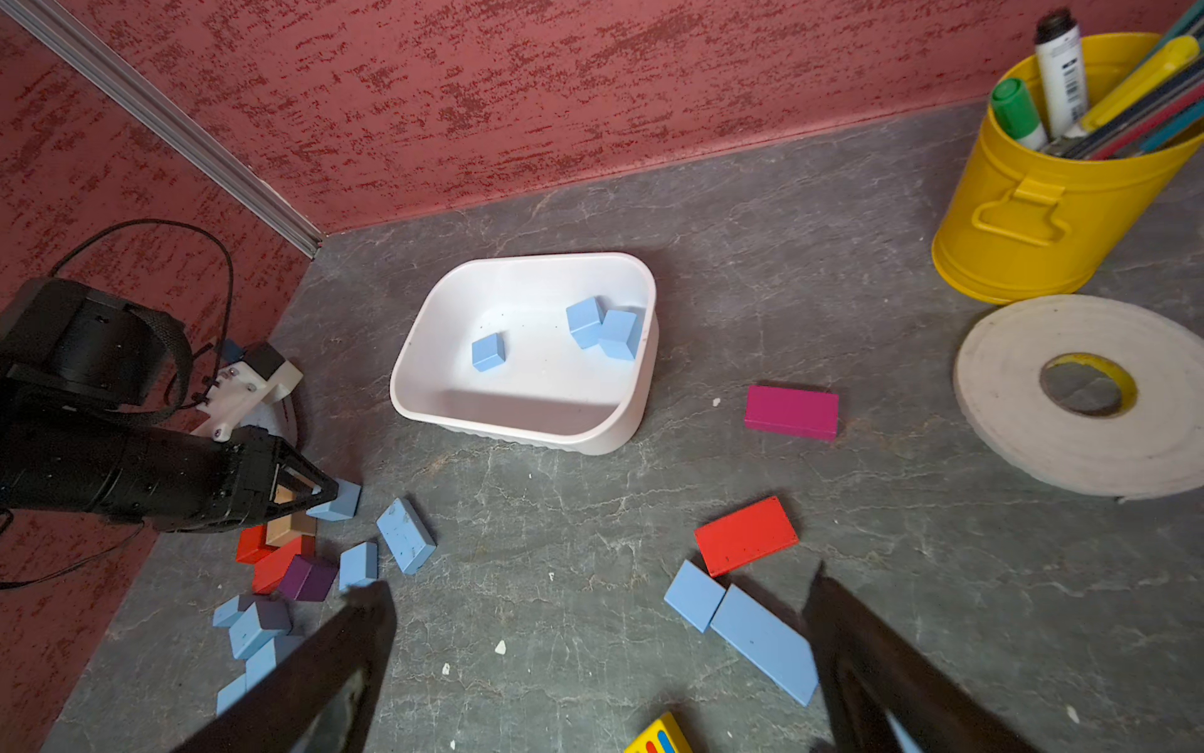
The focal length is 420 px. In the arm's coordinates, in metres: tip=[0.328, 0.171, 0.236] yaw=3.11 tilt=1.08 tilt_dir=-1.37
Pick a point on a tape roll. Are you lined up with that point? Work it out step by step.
Tape roll: at (1060, 336)
Going straight down, the gripper lands at: (725, 642)
Gap right in the image ≈ 0.232 m
Gap up in the image ≈ 0.157 m
Image right, in the arm's axes = (cos(yaw), sin(yaw)) = (cos(3.11), sin(3.11)) = (-1.000, 0.032)
Image up, in the arm's axes = (-sin(yaw), cos(yaw)) = (-0.032, -1.000)
Move = gap right × image right + gap up × image up = 0.232 × (-1.000, 0.032) + 0.157 × (-0.032, -1.000) = (-0.237, -0.150) m
Target = tip + move = (0.328, 0.171) + (-0.237, -0.150) = (0.091, 0.021) m
Length of the move = √((-0.237)² + (-0.150)²) = 0.280 m
Lined up (within 0.02 m)? 0.280 ≥ 0.02, so no
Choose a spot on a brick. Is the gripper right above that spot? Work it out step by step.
Brick: at (696, 594)
Going straight down, the gripper lands at: (725, 642)
Gap right in the image ≈ -0.015 m
Gap up in the image ≈ 0.025 m
Image right, in the arm's axes = (cos(yaw), sin(yaw)) = (cos(3.11), sin(3.11)) = (-1.000, 0.032)
Image up, in the arm's axes = (-sin(yaw), cos(yaw)) = (-0.032, -1.000)
Move = gap right × image right + gap up × image up = -0.015 × (-1.000, 0.032) + 0.025 × (-0.032, -1.000) = (0.014, -0.025) m
Target = tip + move = (0.328, 0.171) + (0.014, -0.025) = (0.342, 0.146) m
Length of the move = √(0.014² + (-0.025)²) = 0.029 m
Lined up (within 0.02 m)? 0.029 ≥ 0.02, so no
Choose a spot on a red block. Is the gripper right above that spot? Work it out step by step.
Red block: at (754, 531)
Going straight down, the gripper lands at: (725, 642)
Gap right in the image ≈ 0.028 m
Gap up in the image ≈ 0.058 m
Image right, in the arm's axes = (cos(yaw), sin(yaw)) = (cos(3.11), sin(3.11)) = (-1.000, 0.032)
Image up, in the arm's axes = (-sin(yaw), cos(yaw)) = (-0.032, -1.000)
Move = gap right × image right + gap up × image up = 0.028 × (-1.000, 0.032) + 0.058 × (-0.032, -1.000) = (-0.030, -0.057) m
Target = tip + move = (0.328, 0.171) + (-0.030, -0.057) = (0.298, 0.114) m
Length of the move = √((-0.030)² + (-0.057)²) = 0.064 m
Lined up (within 0.02 m)? 0.064 ≥ 0.02, so no
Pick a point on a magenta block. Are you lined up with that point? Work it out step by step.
Magenta block: at (784, 411)
Going straight down, the gripper lands at: (725, 642)
Gap right in the image ≈ 0.062 m
Gap up in the image ≈ 0.133 m
Image right, in the arm's axes = (cos(yaw), sin(yaw)) = (cos(3.11), sin(3.11)) = (-1.000, 0.032)
Image up, in the arm's axes = (-sin(yaw), cos(yaw)) = (-0.032, -1.000)
Move = gap right × image right + gap up × image up = 0.062 × (-1.000, 0.032) + 0.133 × (-0.032, -1.000) = (-0.066, -0.131) m
Target = tip + move = (0.328, 0.171) + (-0.066, -0.131) = (0.262, 0.040) m
Length of the move = √((-0.066)² + (-0.131)²) = 0.147 m
Lined up (within 0.02 m)? 0.147 ≥ 0.02, so no
